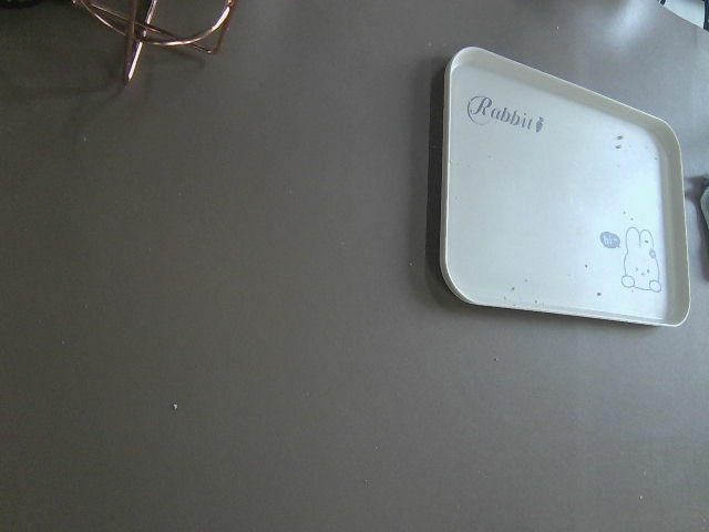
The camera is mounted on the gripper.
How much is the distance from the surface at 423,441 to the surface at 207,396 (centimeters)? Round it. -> Best guess: 16 centimeters.
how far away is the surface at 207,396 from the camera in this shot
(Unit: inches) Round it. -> About 12 inches.
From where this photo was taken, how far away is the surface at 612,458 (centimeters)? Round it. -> The surface at 612,458 sits about 46 centimeters away.
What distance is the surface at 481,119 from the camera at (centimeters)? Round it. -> Roughly 44 centimeters from the viewpoint.
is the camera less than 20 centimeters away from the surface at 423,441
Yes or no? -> no
